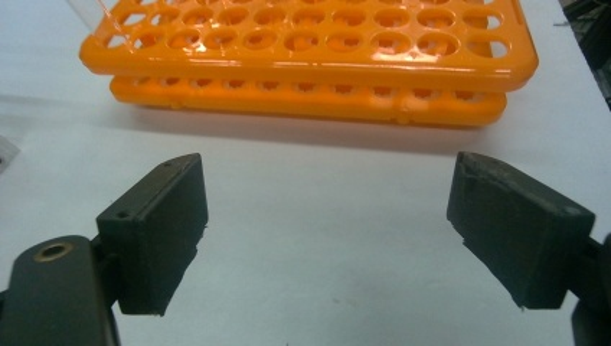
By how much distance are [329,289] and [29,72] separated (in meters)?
0.30

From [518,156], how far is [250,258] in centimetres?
15.1

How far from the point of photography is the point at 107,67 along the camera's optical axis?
0.18m

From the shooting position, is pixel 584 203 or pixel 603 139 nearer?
pixel 584 203

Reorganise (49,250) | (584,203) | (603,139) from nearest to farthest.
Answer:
1. (49,250)
2. (584,203)
3. (603,139)

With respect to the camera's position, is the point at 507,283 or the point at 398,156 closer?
the point at 507,283

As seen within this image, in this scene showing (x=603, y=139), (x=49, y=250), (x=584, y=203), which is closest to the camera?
(x=49, y=250)

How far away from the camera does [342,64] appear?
155 millimetres

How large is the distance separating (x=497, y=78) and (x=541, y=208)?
0.10m

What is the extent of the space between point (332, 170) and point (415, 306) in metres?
0.08

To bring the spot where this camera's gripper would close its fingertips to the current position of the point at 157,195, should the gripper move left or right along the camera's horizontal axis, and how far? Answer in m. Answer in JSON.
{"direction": "left", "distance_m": 0.043}

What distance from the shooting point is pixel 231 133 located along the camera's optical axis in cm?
19.7

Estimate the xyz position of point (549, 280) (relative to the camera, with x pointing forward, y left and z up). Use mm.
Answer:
(68, -53, -24)

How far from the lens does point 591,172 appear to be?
0.522ft

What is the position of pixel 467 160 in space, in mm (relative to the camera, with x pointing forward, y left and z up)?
(88, -46, 3)

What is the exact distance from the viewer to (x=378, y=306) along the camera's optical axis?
133 millimetres

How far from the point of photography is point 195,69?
17.0 centimetres

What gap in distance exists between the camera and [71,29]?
28.9 centimetres

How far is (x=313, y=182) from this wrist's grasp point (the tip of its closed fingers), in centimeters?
5.9

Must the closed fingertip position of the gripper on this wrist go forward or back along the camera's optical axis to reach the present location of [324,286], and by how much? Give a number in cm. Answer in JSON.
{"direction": "forward", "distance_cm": 2.7}

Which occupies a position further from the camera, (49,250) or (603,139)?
(603,139)

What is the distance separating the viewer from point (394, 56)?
0.15 m

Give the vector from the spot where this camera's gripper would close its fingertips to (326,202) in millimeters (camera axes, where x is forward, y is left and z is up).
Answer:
(51, -2, -9)

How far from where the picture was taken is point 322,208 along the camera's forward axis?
0.16m

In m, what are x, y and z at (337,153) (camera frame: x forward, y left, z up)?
(0.180, -0.019, 0.011)

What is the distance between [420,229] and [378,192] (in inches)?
1.09

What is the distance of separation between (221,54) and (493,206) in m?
0.14
